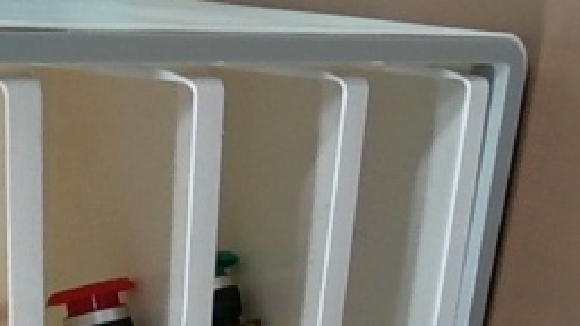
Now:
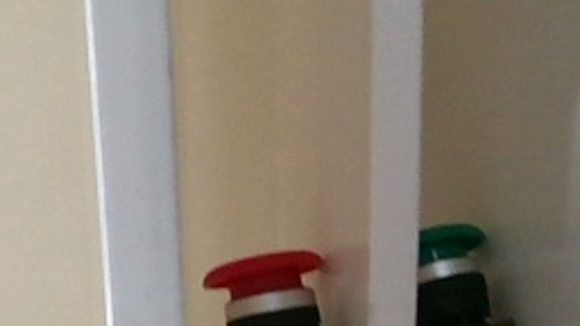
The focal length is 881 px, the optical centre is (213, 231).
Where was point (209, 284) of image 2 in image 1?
[52, 302]
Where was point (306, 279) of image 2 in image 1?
[121, 297]
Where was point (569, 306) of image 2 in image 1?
[297, 310]
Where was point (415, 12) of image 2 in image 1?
[217, 139]
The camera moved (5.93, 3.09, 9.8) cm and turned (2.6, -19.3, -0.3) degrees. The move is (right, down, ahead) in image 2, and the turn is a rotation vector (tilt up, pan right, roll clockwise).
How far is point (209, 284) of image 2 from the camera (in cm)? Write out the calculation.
In image 1: (52, 302)
Lens distortion: small
With the camera's turn undone = (52, 302) rotated by (-2.6, 19.3, 0.3) degrees = (351, 342)
Parallax in x = 351 - 209 = 142 px
Pixels from centre = 351 - 213 = 138 px
Depth = (focal length · move right - pixels from centre · move ahead) / parallax = (881 · 5.93 - 138 · 9.8) / 142 = (5224.33 - 1352.4) / 142 = 3871.93 / 142 = 27.3 cm
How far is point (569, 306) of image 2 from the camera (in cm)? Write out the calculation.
In image 1: (297, 310)
Lens distortion: small
With the camera's turn undone = (297, 310) rotated by (-2.6, 19.3, 0.3) degrees = (620, 362)
Parallax in y = 362 - 306 = 56 px
Pixels from centre = 362 - 231 = 131 px
Depth = (focal length · move down - pixels from centre · move ahead) / parallax = (881 · 3.09 - 131 · 9.8) / 56 = (2722.29 - 1283.8) / 56 = 1438.49 / 56 = 25.7 cm
